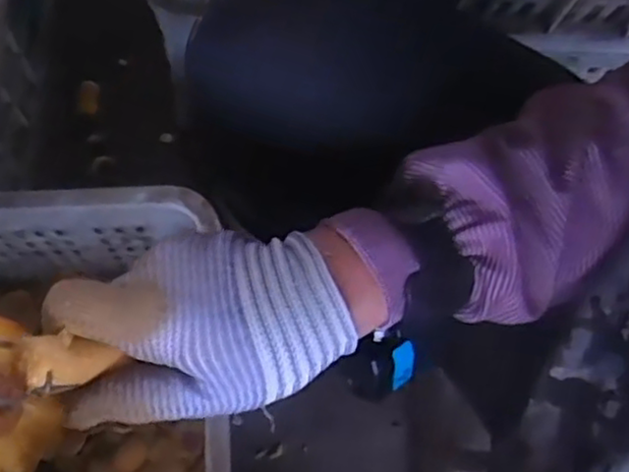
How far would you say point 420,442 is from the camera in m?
0.78

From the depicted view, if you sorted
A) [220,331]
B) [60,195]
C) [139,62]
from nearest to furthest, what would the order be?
[220,331]
[60,195]
[139,62]

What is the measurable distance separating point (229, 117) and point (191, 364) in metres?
0.17

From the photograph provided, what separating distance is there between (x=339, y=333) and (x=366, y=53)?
0.16 metres

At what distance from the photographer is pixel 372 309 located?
324 millimetres

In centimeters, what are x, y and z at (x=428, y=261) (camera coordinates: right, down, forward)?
(4.9, 1.1, 32.9)

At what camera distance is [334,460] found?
0.77 m

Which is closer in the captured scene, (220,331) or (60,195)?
(220,331)

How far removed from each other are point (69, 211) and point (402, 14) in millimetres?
298

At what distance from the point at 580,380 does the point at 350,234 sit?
0.411ft

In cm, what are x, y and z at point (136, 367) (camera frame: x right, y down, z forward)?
(-7.6, 5.5, 29.1)

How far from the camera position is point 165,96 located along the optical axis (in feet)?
2.90

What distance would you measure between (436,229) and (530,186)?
49mm

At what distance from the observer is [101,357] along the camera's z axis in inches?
11.36

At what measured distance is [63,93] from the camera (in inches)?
32.35

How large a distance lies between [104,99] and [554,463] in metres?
0.68

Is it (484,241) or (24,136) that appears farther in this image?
(24,136)

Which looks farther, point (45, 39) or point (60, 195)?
point (45, 39)

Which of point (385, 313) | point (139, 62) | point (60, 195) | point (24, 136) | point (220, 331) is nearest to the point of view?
point (220, 331)

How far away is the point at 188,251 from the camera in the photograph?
31.2 cm

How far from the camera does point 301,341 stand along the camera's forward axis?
0.31 metres

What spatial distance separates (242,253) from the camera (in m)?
0.32

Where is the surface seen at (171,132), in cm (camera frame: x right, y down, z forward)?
(-17.7, -12.8, 84.1)
